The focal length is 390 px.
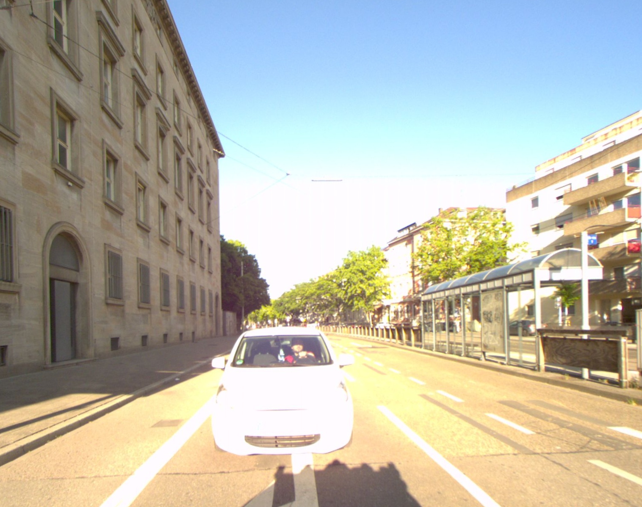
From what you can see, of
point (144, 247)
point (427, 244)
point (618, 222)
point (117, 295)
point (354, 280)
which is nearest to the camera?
point (117, 295)

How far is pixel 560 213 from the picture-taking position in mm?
40361

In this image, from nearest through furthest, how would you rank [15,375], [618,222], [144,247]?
[15,375] → [144,247] → [618,222]

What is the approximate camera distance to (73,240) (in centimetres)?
1294

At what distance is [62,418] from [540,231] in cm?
4560

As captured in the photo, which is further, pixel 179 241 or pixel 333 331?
pixel 333 331

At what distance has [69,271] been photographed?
12.8m

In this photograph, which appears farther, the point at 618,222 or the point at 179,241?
the point at 618,222

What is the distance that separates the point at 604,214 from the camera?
34.8m

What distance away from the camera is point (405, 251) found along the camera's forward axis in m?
67.6

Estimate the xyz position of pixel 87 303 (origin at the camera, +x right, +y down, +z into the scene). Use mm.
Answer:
(-8621, 1794, 13294)

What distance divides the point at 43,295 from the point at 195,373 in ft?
17.2

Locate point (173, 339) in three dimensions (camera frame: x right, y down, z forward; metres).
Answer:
(-9.41, 5.37, 22.94)

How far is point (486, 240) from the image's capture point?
138ft

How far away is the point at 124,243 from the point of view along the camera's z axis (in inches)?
669

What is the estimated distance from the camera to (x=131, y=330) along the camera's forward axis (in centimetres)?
1682

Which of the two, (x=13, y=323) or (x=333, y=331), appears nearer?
(x=13, y=323)

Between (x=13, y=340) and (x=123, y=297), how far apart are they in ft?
22.9

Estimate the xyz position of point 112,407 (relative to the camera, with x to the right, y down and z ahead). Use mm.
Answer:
(-4223, 3049, 6954)

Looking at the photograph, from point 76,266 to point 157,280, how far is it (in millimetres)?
7672

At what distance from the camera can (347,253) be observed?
6945 cm

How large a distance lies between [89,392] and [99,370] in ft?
13.1

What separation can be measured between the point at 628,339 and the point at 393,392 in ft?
14.1
